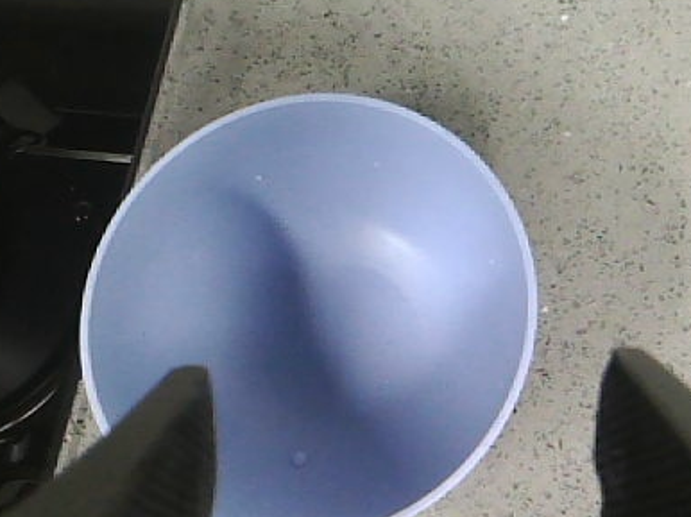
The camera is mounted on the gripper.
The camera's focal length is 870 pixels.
The camera is separated from point (341, 188) by 0.326 meters.
The distance of point (589, 324) from point (448, 281) is about 0.059 meters.
The z-distance from the camera to point (471, 476) is 0.334 meters.
